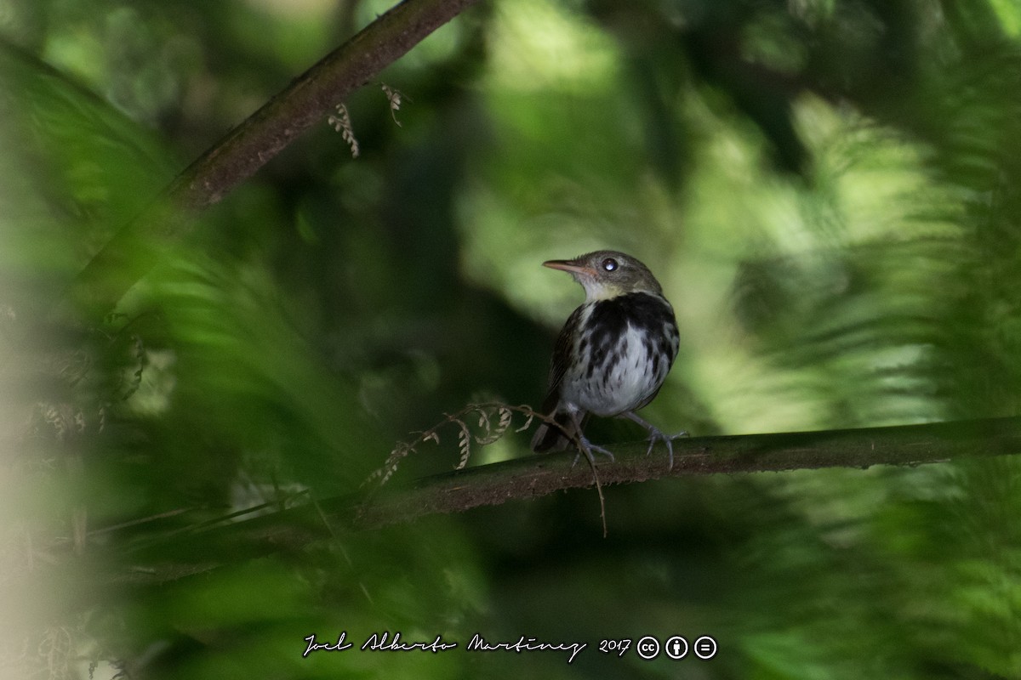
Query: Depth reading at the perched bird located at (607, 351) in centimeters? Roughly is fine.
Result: Around 77 cm.
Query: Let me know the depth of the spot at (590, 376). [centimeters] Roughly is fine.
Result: Around 77 cm.
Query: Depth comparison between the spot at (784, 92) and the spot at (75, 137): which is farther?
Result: The spot at (784, 92).
